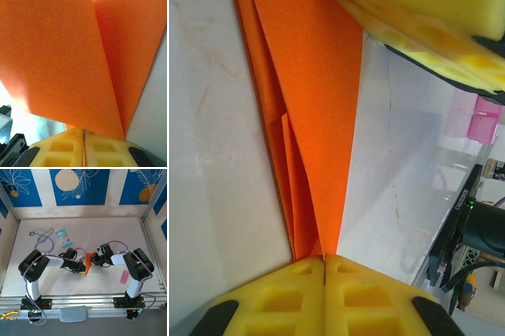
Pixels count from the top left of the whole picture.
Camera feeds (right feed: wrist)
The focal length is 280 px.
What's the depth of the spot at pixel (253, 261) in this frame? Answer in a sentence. The range from the camera to the spot at pixel (253, 261) is 7.2 cm.
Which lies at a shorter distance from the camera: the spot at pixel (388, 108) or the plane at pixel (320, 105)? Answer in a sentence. Between the spot at pixel (388, 108) and the plane at pixel (320, 105), the one closer to the camera is the plane at pixel (320, 105).
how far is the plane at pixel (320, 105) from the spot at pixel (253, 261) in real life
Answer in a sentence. From the spot at pixel (253, 261) to the plane at pixel (320, 105) it is 4.6 cm.
